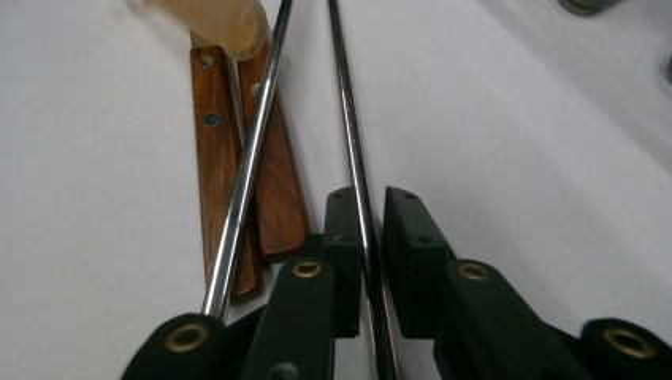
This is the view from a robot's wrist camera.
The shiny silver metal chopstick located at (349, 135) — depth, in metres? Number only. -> 0.124
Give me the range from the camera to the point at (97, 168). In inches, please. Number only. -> 4.7
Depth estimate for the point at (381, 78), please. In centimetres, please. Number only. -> 13.5
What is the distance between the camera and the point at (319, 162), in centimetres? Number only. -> 12.1
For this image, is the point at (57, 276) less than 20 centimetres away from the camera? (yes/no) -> Yes
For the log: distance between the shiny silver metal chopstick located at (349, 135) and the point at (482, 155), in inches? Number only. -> 1.9
